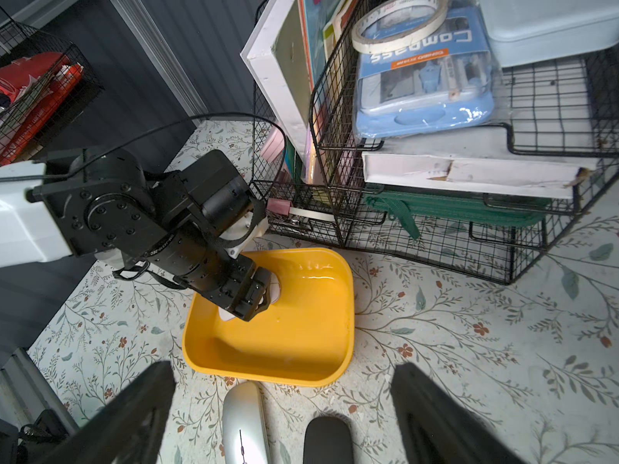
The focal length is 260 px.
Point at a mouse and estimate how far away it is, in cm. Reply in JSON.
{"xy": [243, 419], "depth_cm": 33.9}
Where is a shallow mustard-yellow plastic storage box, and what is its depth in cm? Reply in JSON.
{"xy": [292, 347], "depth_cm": 37.9}
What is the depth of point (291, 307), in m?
0.409
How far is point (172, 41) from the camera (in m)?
0.652
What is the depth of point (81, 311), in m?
0.574
